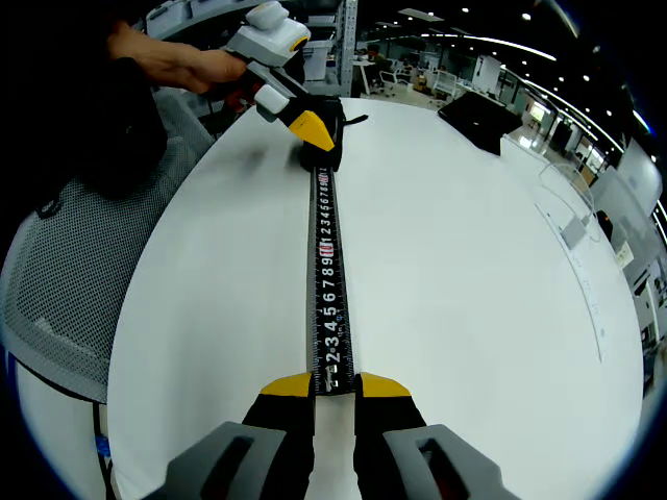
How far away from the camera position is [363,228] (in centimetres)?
19.7

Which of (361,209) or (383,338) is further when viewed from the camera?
(361,209)

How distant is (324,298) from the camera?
0.136m

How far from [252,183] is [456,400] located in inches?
11.23

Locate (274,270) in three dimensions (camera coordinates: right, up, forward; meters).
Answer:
(-0.048, -0.004, 0.168)

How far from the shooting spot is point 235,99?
0.201 m

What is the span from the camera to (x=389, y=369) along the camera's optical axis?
13.1 centimetres

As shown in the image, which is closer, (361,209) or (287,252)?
(287,252)

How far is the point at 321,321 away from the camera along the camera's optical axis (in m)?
0.127

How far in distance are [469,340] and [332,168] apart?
0.217 metres

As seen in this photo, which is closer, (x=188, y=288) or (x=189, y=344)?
(x=189, y=344)

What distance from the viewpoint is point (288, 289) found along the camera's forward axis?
0.522ft

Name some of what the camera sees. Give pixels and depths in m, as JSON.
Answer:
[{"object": "white table", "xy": [469, 313], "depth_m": 0.155}]

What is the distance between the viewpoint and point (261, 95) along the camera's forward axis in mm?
169

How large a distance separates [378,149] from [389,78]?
4140 mm

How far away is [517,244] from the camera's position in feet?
0.678

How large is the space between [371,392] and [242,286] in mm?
120

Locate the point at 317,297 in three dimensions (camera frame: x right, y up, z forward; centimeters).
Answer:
(-1.2, -2.0, 13.6)
